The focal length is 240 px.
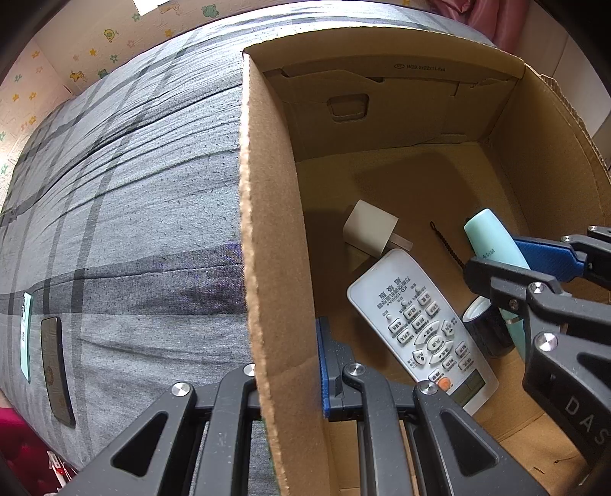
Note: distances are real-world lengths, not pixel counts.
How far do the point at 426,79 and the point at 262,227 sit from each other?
160 mm

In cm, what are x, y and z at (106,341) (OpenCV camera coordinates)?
(-18.8, 7.5, 16.0)

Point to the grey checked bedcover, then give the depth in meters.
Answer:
(134, 229), 0.195 meters

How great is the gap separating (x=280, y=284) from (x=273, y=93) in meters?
0.112

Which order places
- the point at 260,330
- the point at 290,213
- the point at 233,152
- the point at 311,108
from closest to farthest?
the point at 260,330
the point at 290,213
the point at 311,108
the point at 233,152

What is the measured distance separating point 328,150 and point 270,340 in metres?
0.171

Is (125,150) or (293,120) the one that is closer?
(293,120)

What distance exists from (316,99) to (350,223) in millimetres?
88

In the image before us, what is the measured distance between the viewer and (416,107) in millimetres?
135

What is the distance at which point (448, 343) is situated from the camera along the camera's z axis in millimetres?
117

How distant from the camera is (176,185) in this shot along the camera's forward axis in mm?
204

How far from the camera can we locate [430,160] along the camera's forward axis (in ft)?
0.561

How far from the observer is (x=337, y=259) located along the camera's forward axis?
0.159m

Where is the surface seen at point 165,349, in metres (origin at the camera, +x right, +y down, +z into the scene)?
(-0.106, 0.067, 0.154)

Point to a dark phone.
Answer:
(57,370)

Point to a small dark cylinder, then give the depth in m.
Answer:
[487, 328], 0.104 m

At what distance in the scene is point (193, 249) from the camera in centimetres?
17.7

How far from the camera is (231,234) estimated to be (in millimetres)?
176

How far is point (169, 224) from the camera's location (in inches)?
7.45

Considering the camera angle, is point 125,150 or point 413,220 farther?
point 125,150
